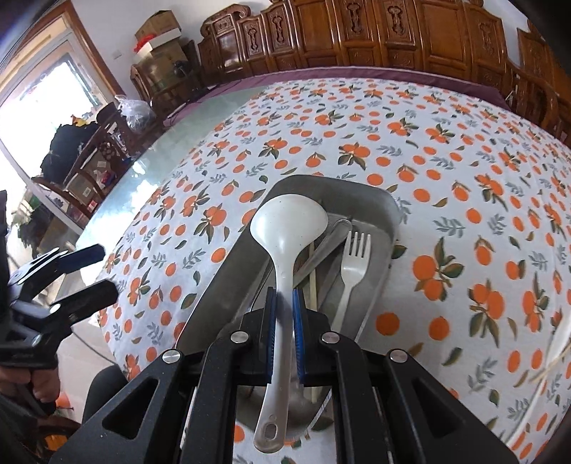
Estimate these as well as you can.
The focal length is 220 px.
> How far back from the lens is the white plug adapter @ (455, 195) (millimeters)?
I can't tell, because I don't see any white plug adapter.
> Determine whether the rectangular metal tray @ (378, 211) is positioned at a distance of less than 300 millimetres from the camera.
Yes.
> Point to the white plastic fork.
(352, 264)
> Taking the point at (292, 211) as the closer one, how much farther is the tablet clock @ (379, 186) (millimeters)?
I can't see the tablet clock here.
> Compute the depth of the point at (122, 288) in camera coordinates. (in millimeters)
290 millimetres.
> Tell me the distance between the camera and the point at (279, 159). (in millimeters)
329 millimetres.
